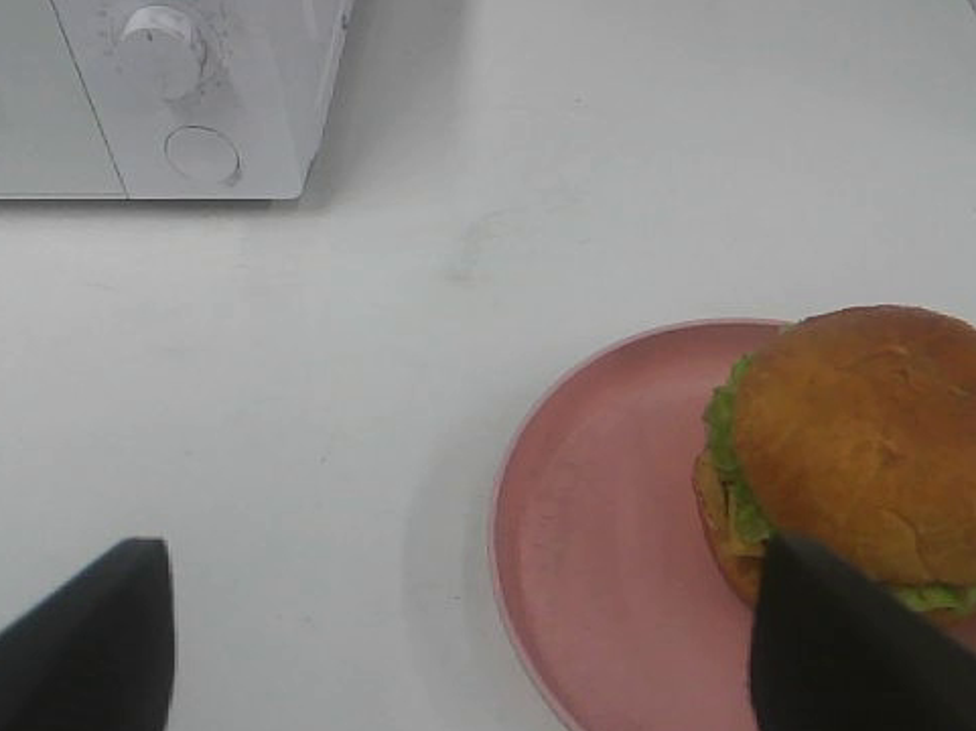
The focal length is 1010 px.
Which vertical edge of the frame is the closest one to the burger, left or right?
1. right
2. left
-> 1
In the camera image, if the gripper moves a little to the right, is it moving away from or toward the burger?
1. away from
2. toward
-> 2
